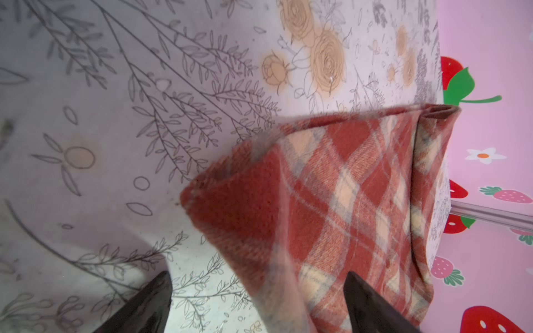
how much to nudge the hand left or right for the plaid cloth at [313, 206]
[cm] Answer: right 4.6
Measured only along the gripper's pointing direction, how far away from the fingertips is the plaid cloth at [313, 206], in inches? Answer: 2.4
